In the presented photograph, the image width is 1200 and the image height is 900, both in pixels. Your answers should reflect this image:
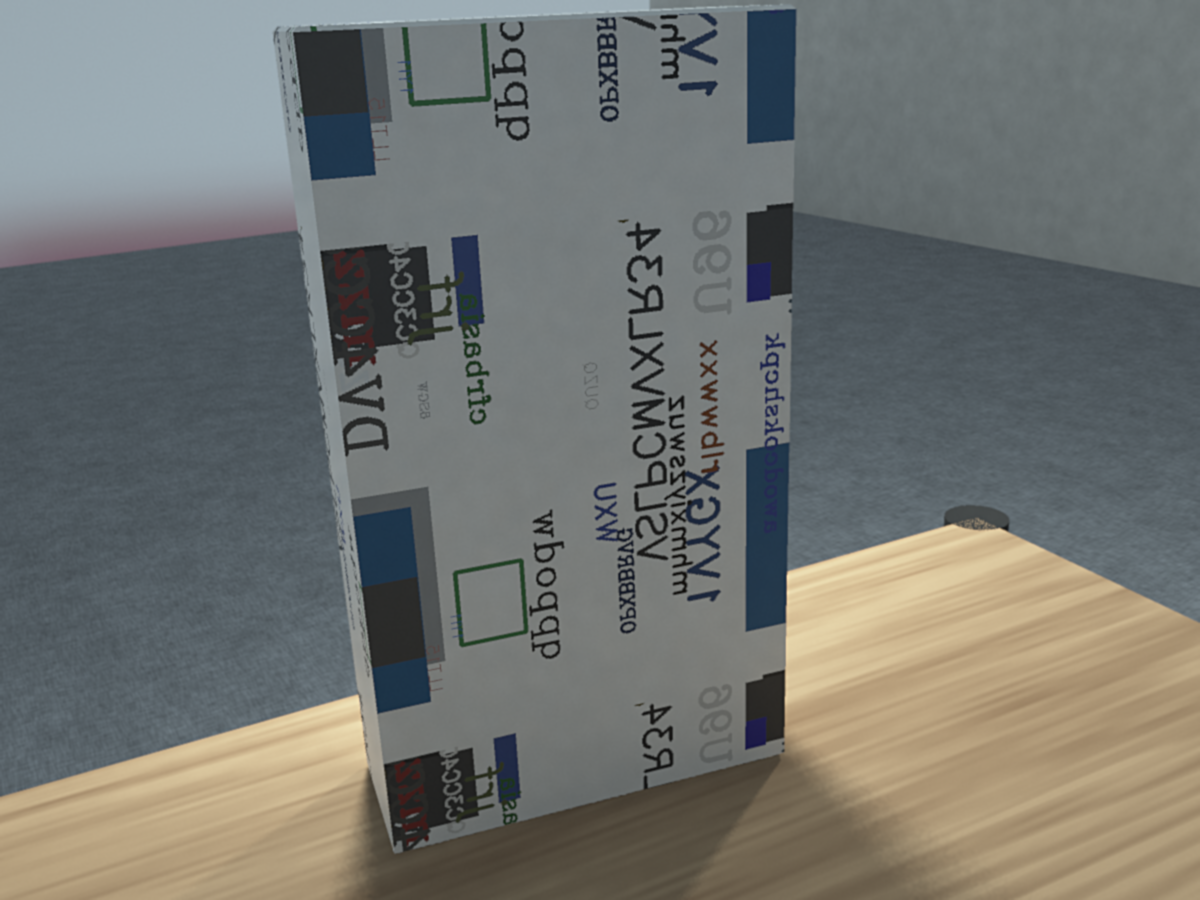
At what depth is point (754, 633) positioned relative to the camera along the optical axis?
0.863 ft

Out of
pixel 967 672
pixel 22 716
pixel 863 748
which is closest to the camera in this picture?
pixel 863 748

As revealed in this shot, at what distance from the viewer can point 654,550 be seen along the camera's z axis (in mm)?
247

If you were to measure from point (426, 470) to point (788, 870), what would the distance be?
4.30 inches

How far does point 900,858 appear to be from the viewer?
243 mm

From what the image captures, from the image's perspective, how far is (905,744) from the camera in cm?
27.9

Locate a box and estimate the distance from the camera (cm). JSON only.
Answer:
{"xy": [552, 394], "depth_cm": 22.8}

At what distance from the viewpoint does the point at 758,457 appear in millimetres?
249

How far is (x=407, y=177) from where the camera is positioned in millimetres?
206

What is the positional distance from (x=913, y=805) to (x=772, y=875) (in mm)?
39

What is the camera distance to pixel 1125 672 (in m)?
0.305

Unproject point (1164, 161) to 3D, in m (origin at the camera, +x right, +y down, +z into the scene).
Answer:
(1.470, -0.751, 3.090)

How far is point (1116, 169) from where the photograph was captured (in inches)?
126.64

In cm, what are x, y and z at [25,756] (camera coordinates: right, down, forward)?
(-63.1, 33.6, 130.3)

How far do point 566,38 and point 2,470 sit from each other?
223.0 centimetres

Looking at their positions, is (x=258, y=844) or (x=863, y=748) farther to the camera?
(x=863, y=748)

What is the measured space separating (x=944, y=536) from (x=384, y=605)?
0.716 feet

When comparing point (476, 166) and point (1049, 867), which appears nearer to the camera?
point (476, 166)
